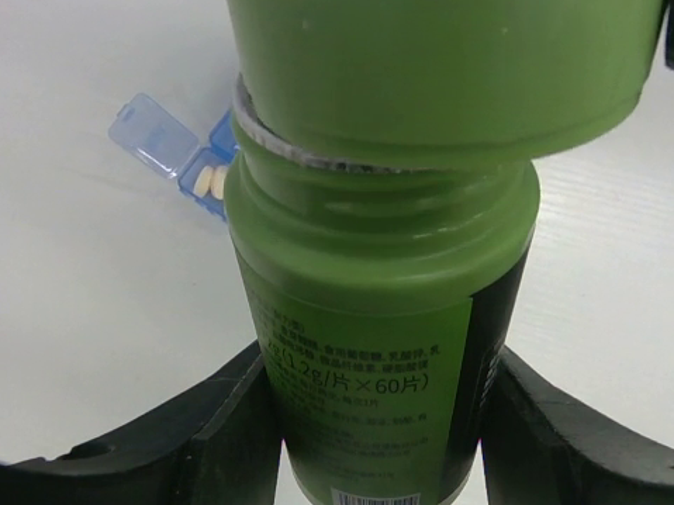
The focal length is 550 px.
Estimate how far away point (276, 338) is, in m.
0.087
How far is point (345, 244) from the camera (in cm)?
7.0
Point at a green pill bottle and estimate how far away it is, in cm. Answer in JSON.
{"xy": [380, 273], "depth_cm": 7.0}
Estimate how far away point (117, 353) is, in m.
0.301
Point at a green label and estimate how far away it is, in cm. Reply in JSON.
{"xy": [365, 384], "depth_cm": 8.5}
